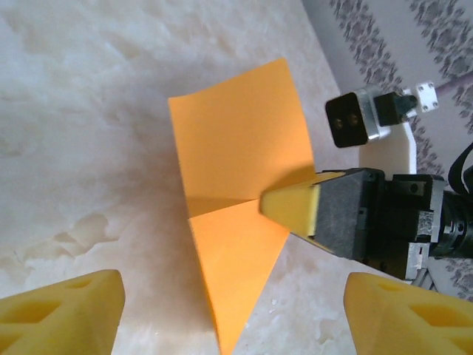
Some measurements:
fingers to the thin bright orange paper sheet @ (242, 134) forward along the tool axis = 12.8 cm
